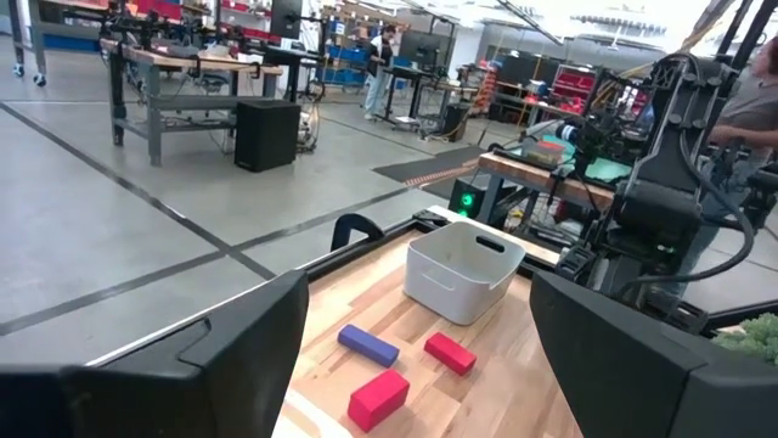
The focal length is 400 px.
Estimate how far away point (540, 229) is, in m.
2.85
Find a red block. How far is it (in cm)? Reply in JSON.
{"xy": [379, 397], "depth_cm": 39.4}
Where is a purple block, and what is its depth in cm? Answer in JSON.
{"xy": [355, 338], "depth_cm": 48.6}
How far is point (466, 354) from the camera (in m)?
0.50
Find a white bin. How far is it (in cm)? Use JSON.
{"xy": [463, 260], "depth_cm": 73.7}
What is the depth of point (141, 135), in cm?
315.3
